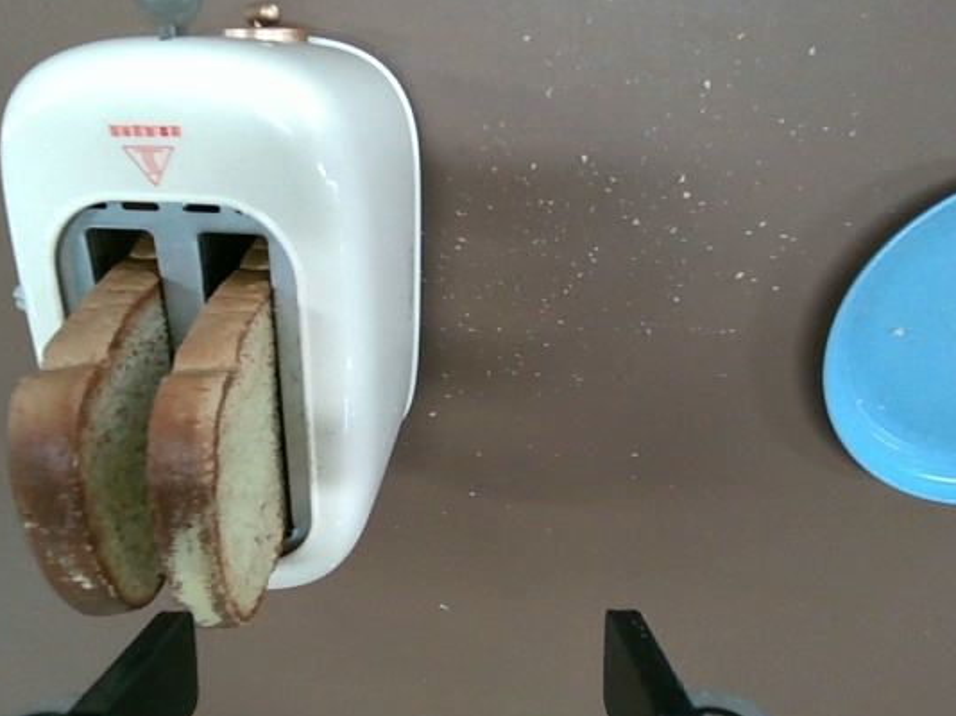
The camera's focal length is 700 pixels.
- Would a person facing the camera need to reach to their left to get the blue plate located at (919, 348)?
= yes
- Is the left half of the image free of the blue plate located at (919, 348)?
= yes
